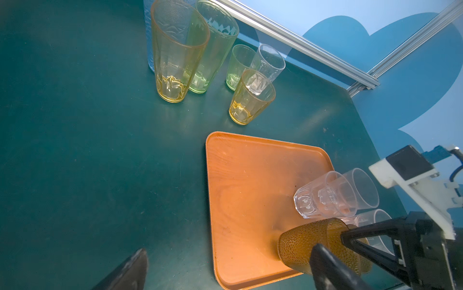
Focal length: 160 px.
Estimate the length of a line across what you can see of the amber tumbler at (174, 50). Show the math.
True size ~ 7.8 cm
Opposite edges: (153, 52), (204, 49)
Size in pixels = sqrt((204 - 153)**2 + (52 - 49)**2) = 51 px
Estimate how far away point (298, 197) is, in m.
0.359
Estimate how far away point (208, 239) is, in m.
0.264
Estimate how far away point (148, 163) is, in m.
0.271
